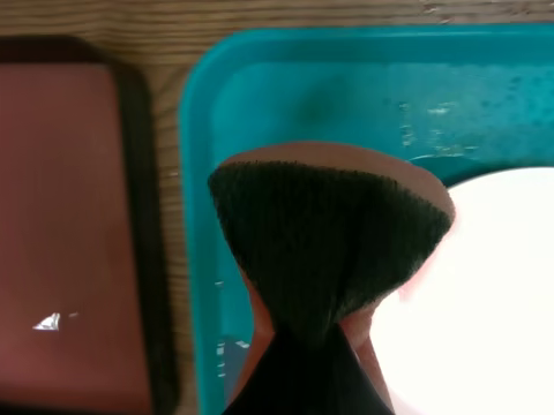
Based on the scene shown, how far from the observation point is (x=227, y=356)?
264 mm

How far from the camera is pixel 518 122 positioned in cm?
18.7

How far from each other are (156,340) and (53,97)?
16.4 centimetres

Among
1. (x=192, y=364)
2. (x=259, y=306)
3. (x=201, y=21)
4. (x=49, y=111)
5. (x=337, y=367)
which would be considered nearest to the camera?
(x=337, y=367)

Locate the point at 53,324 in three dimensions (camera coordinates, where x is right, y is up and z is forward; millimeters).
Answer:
(-164, -86, 288)

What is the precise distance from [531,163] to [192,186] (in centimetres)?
19.0

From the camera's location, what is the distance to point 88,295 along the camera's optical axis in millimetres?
275

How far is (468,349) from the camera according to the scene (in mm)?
223

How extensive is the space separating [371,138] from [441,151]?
1.54 inches

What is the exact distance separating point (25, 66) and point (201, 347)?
206mm

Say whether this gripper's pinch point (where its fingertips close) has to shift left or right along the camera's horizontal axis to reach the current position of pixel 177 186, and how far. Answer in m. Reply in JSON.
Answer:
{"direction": "left", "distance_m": 0.069}

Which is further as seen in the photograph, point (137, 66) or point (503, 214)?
point (137, 66)

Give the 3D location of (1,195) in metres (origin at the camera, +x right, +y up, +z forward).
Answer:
(-0.186, 0.008, 0.269)

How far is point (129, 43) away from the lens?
227 mm

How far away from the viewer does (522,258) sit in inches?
7.84

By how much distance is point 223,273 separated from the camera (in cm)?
24.9

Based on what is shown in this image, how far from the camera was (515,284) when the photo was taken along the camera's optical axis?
8.05 inches

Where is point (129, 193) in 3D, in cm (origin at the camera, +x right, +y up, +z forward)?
(-7.9, 0.8, 20.9)

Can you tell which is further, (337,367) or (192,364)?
(192,364)

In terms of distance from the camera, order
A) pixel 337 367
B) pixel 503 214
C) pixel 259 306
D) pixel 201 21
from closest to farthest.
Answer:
pixel 337 367 → pixel 259 306 → pixel 503 214 → pixel 201 21

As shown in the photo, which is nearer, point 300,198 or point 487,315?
point 300,198

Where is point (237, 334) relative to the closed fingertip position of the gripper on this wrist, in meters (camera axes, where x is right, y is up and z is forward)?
(-0.034, -0.053, 0.163)

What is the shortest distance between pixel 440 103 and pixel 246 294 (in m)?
0.17

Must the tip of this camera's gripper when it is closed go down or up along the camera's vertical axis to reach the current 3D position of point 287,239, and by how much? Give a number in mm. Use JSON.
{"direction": "up", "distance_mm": 27}

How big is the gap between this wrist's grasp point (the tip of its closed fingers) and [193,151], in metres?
0.15

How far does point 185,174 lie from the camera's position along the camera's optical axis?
0.22 metres

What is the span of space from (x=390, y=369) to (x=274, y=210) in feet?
0.66
